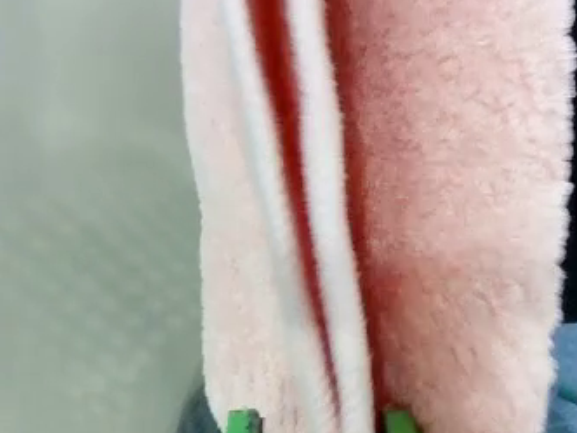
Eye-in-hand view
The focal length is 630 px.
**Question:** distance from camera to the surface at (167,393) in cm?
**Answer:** 51.6

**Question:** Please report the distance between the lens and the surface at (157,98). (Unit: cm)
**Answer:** 49.8

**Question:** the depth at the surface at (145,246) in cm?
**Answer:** 50.3

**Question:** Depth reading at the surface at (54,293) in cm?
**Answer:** 48.4

